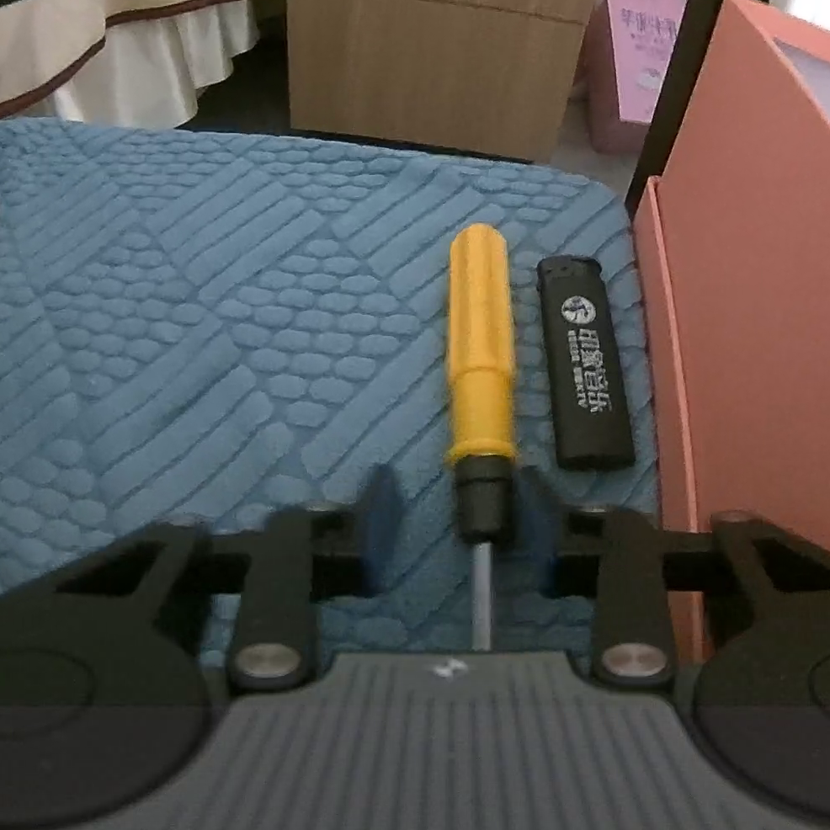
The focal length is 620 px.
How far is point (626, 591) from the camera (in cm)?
7.0
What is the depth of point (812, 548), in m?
0.07
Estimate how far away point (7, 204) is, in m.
0.24
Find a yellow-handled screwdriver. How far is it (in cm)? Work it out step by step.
Pixel: (482, 363)
Opposite edges: (453, 436), (513, 436)
Size in pixels = 513 - 453 = 60 px
Actual size: about 1.7 cm
Distance from the camera = focal length * actual size / size in pixels = 620 * 1.7 / 60 = 17.6 cm
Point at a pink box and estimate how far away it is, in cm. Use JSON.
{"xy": [632, 29], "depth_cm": 92.5}
